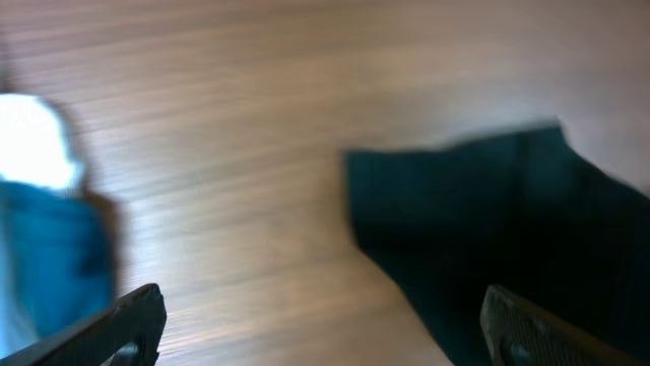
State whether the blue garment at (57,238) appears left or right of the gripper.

left

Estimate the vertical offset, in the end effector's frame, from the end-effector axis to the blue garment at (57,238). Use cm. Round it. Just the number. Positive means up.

-7

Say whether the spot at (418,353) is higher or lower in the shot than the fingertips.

lower

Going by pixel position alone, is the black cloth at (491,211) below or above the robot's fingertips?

above

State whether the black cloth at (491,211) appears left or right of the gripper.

right

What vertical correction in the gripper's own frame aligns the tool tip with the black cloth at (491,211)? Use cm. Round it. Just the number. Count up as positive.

-10

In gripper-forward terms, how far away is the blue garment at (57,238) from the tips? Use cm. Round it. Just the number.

13

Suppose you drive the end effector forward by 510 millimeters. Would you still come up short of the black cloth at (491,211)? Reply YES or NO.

NO

